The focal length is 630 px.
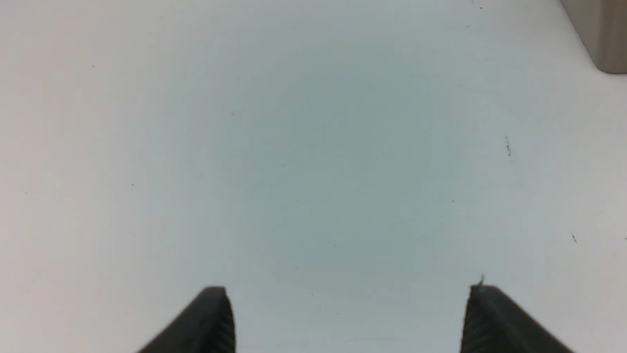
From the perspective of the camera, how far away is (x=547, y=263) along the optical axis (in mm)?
300

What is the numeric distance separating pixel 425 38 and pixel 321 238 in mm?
204

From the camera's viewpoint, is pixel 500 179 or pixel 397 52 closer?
pixel 500 179

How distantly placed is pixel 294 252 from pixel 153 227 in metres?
0.077

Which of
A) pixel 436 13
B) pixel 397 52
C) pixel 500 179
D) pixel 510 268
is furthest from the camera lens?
pixel 436 13

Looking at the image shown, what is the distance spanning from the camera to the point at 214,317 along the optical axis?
10.1 cm

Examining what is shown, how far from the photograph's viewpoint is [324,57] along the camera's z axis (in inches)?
17.41

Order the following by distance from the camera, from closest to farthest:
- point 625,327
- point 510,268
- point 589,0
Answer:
1. point 625,327
2. point 510,268
3. point 589,0

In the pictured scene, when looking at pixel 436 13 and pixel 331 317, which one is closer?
pixel 331 317

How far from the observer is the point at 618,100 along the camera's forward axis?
0.390m

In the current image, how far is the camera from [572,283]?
291 millimetres

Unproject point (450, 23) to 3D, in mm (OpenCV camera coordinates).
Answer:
(103, -115, 468)

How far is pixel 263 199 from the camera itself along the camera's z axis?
1.120 ft

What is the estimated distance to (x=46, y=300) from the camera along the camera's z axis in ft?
0.980

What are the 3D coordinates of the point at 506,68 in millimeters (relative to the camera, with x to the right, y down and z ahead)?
(130, -73, 421)

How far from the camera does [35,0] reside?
20.73 inches

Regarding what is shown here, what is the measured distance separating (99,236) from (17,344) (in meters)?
0.066

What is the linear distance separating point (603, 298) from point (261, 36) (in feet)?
0.972

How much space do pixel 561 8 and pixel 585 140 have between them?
15.9 centimetres

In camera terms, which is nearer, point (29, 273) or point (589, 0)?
point (29, 273)

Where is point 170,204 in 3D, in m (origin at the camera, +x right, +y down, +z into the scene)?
(-0.077, 0.015, 0.342)

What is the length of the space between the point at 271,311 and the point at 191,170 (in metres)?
0.111

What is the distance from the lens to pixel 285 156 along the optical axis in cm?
36.6
